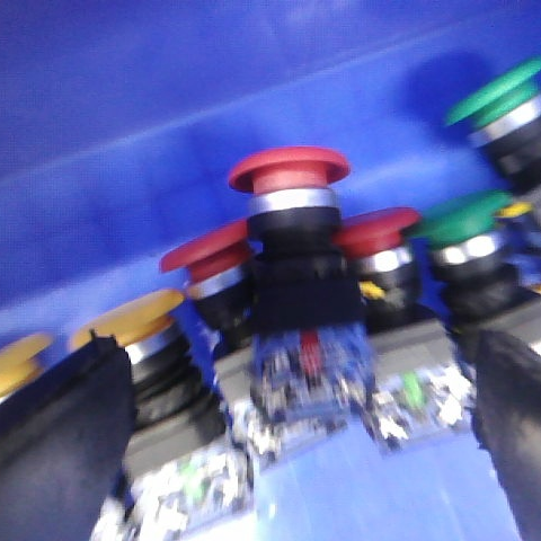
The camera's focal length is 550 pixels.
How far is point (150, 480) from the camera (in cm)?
17.3
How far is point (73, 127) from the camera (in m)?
0.192
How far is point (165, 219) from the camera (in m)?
0.199
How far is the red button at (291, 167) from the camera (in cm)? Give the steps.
Actual size ≈ 3.4 cm
Endpoints: (229, 175), (347, 161)
Size in pixels = √((347 - 229)² + (175 - 161)²) = 119 px
Depth = focal length × actual size / size in pixels = 550 × 3.4 / 119 = 15.7 cm
